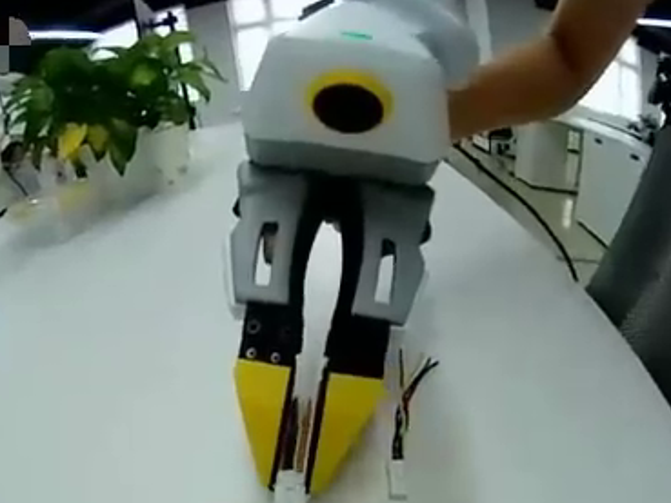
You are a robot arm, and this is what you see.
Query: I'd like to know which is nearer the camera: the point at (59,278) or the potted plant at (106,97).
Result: The point at (59,278).
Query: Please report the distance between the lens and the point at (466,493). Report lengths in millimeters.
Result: About 133 mm.
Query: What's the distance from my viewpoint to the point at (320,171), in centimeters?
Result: About 16.1 cm.
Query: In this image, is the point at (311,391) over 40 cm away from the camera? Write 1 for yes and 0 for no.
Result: 0
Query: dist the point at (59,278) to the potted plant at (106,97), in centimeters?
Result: About 30.5 cm.
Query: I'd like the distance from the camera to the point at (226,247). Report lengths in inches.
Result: About 14.6 in.
